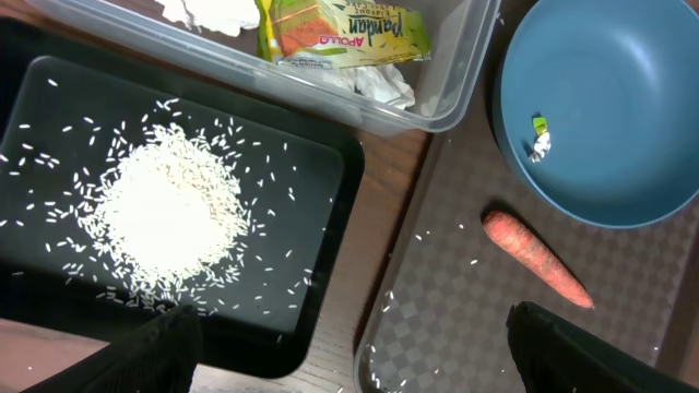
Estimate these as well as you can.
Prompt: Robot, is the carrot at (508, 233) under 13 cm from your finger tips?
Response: No

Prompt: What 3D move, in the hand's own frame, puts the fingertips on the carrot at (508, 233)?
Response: 12.7 cm to the right, 8.1 cm down and 17.7 cm forward

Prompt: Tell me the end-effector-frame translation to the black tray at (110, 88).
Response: 18.5 cm to the left, 2.8 cm up and 20.7 cm forward

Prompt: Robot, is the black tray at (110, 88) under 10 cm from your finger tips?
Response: No

